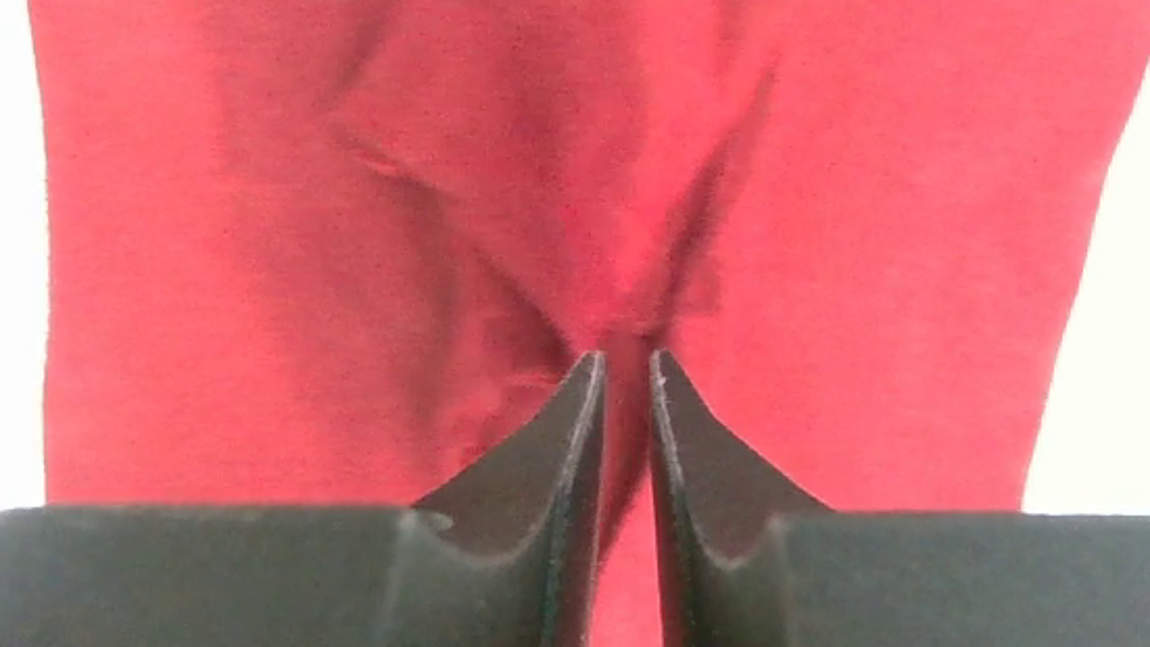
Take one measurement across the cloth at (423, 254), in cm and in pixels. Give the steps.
Physical span ≈ 23.9 cm
Endpoints: (53, 254), (1082, 254)
Span in the image = 1082 - 53 = 1029 px
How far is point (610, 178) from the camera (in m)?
0.178
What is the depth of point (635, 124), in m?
0.175
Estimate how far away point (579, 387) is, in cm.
12.6
